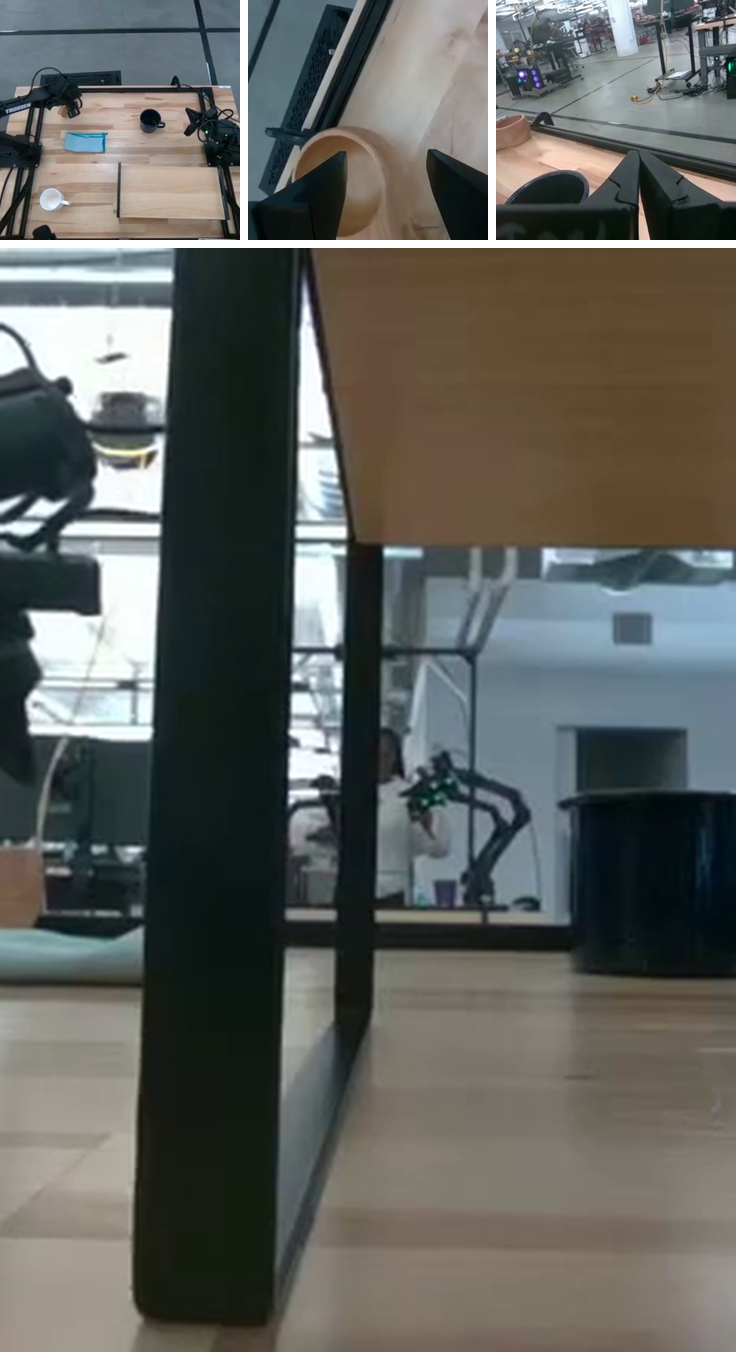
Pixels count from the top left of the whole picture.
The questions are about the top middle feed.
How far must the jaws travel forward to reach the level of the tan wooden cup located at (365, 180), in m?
0.100 meters along the approach axis.

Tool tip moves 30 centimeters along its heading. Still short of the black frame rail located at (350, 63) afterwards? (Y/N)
N

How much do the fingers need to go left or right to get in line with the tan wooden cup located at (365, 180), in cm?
Maybe 1.1 centimeters to the left.

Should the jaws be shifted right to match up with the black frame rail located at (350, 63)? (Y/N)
N

